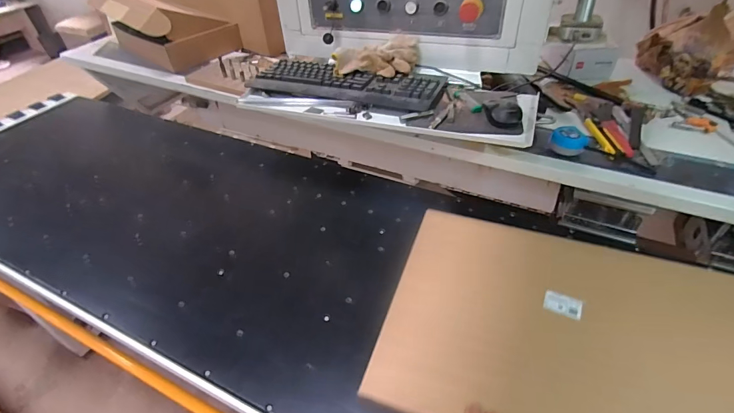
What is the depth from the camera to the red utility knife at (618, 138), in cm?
83.0
